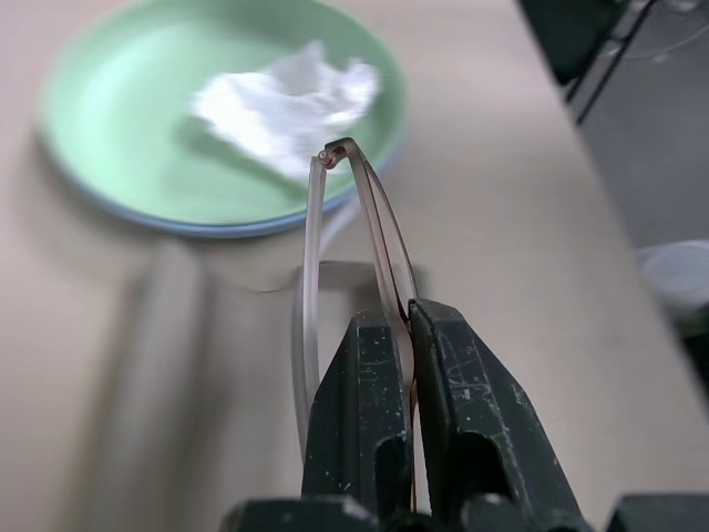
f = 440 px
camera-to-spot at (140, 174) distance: 223 mm.
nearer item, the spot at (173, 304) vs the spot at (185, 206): The spot at (173, 304).
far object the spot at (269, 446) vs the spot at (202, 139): The spot at (202, 139).
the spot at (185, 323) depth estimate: 173 mm.
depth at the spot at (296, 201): 219 mm.
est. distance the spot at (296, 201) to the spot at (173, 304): 81 mm.
